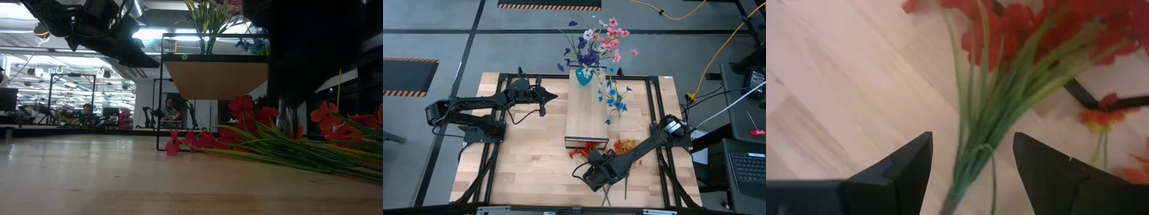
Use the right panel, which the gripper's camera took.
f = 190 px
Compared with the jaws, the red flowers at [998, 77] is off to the right.
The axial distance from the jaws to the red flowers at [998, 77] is 6.3 cm.
